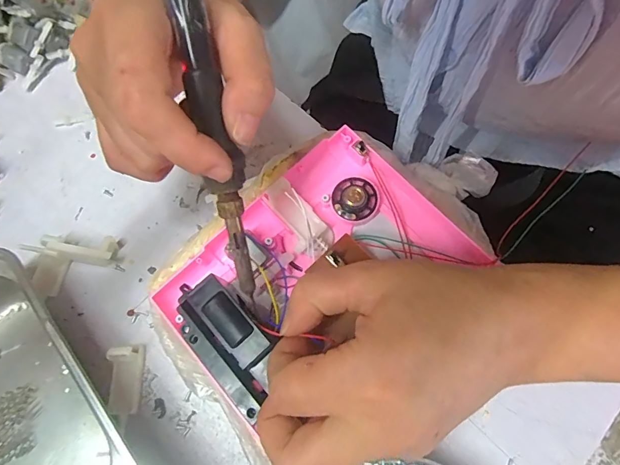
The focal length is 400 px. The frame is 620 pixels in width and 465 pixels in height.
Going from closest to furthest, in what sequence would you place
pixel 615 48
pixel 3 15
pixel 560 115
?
pixel 615 48
pixel 560 115
pixel 3 15

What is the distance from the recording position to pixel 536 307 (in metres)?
0.17

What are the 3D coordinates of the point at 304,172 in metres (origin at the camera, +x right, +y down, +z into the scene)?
(-0.003, -0.039, 0.257)

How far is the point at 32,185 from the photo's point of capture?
309mm

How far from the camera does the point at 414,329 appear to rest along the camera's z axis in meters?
0.16

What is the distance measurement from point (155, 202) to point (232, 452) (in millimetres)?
181

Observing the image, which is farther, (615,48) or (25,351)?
(25,351)

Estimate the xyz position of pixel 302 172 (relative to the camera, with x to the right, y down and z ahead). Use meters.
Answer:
(-0.005, -0.038, 0.256)

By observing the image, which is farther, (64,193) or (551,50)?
(64,193)

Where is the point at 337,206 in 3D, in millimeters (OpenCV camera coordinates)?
(17, -16, 251)

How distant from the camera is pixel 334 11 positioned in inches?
27.79

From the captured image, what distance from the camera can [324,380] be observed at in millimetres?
155

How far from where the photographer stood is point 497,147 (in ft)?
1.06

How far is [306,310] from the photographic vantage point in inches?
7.42

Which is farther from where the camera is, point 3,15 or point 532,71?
point 3,15

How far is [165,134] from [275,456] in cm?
13.9

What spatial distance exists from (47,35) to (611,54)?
1.281 ft

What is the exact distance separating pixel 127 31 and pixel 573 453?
32.3 centimetres

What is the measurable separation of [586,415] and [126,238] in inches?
12.97

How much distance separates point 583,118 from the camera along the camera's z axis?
222 millimetres

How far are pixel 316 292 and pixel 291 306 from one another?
0.57 inches

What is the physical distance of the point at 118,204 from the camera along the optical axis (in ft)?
0.99

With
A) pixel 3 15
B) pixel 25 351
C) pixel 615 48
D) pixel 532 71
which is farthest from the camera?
pixel 3 15
